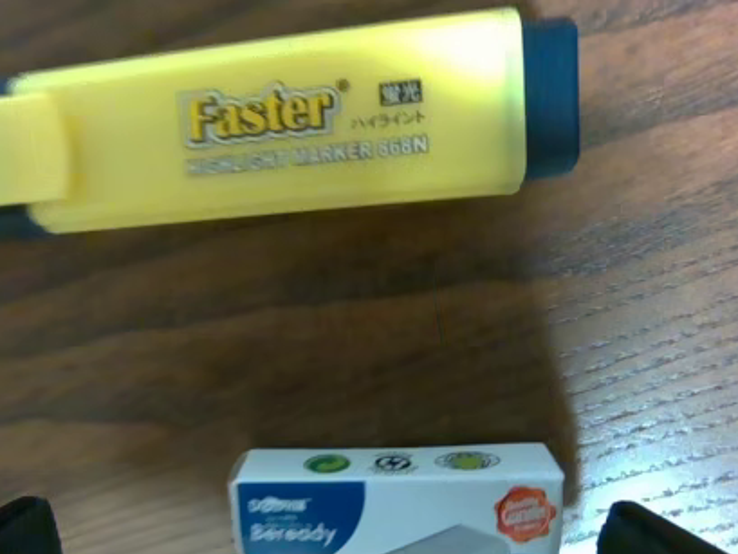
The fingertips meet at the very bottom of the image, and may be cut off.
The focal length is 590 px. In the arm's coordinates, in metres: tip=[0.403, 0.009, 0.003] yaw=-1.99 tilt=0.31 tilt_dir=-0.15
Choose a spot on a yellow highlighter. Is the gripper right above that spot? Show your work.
Yellow highlighter: at (412, 109)
Spot straight below the gripper: (316, 533)
Offset right in the picture ~ 0.014 m
Offset up in the picture ~ 0.065 m
Picture right, in the arm's axes = (cos(yaw), sin(yaw)) = (cos(-1.99), sin(-1.99)) = (-0.407, -0.913)
Picture up, in the arm's axes = (-sin(yaw), cos(yaw)) = (0.913, -0.407)
Move = offset right * picture right + offset up * picture up = 0.014 * (-0.407, -0.913) + 0.065 * (0.913, -0.407) = (0.054, -0.039) m
New position = tip + move = (0.403, 0.009) + (0.054, -0.039) = (0.457, -0.030) m
Length of the move = sqrt(0.054**2 + (-0.039)**2) = 0.067 m
Lined up (within 0.02 m)? 0.067 >= 0.02, so no
